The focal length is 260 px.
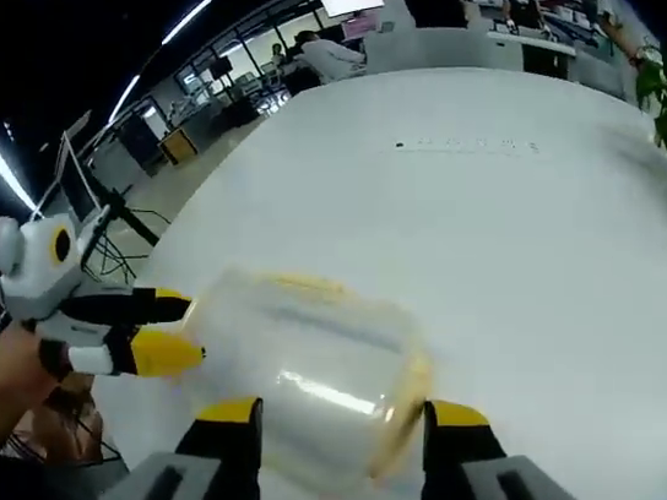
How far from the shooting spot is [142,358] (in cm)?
11.4

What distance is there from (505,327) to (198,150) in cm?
468.5

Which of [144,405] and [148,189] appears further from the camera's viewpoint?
[148,189]

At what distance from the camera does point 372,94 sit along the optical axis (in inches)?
23.20

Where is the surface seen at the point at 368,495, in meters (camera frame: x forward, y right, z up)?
(0.116, 0.023, -0.167)

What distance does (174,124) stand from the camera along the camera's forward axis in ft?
12.149

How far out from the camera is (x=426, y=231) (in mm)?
246

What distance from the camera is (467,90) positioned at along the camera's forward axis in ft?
1.517

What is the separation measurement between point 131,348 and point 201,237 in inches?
13.05

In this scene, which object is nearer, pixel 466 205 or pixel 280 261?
pixel 466 205

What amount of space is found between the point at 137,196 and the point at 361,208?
5.291 m

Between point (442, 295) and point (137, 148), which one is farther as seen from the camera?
point (137, 148)

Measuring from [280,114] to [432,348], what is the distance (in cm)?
82.8

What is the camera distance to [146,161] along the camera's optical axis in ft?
13.185

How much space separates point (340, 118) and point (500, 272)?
0.483m

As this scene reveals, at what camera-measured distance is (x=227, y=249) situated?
35.4 centimetres

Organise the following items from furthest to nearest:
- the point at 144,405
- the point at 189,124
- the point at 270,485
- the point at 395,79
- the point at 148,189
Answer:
1. the point at 148,189
2. the point at 189,124
3. the point at 395,79
4. the point at 144,405
5. the point at 270,485

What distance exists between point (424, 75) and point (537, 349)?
77.8 centimetres

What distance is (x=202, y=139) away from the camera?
148.57 inches

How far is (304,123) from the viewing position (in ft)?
1.946

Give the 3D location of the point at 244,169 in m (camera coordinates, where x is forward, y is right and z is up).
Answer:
(0.531, -0.196, 0.181)

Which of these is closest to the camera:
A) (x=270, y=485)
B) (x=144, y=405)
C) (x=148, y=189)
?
(x=270, y=485)

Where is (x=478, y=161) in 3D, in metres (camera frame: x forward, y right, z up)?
(0.287, 0.188, 0.122)
